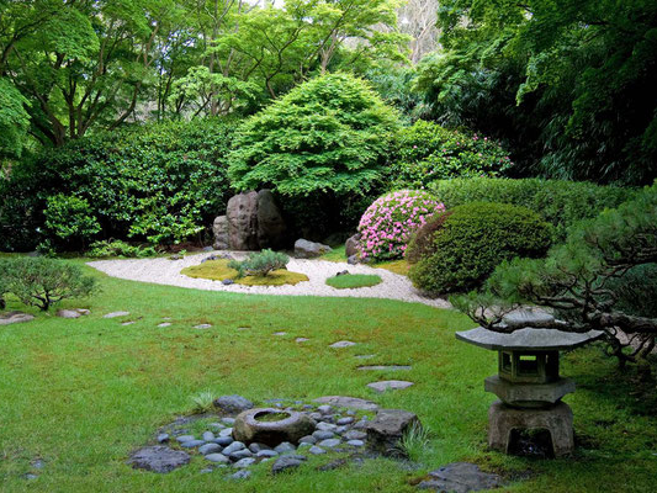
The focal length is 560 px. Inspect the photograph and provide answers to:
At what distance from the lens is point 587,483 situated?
277cm

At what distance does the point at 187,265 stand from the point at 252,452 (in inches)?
359

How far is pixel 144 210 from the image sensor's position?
14.6m

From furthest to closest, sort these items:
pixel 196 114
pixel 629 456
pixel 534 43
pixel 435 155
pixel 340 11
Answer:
pixel 196 114 → pixel 340 11 → pixel 435 155 → pixel 534 43 → pixel 629 456

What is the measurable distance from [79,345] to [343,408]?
326cm

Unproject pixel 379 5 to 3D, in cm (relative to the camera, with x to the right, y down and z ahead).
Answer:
(145, -690, 1606)

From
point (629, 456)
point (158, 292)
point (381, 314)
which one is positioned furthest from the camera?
point (158, 292)

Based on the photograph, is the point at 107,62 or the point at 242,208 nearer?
the point at 242,208

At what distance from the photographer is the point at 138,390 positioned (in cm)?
443

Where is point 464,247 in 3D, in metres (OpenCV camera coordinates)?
(1.89, 0.01, 7.82)

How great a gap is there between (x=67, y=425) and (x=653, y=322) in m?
3.71

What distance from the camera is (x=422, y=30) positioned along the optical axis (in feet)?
88.0

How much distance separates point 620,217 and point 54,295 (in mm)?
6934

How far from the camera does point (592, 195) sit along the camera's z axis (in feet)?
25.1

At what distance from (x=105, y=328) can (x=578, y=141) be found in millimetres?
8625

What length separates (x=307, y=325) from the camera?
6.65 m

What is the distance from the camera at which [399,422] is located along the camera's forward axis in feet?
11.0

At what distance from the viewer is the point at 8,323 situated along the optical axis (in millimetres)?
6812

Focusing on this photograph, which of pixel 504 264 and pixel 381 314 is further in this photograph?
pixel 381 314

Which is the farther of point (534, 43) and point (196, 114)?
point (196, 114)

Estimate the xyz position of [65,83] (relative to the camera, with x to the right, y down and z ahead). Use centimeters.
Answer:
(-738, -459, 1586)

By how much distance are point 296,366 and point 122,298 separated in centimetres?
448

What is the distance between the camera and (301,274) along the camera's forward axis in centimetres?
1015
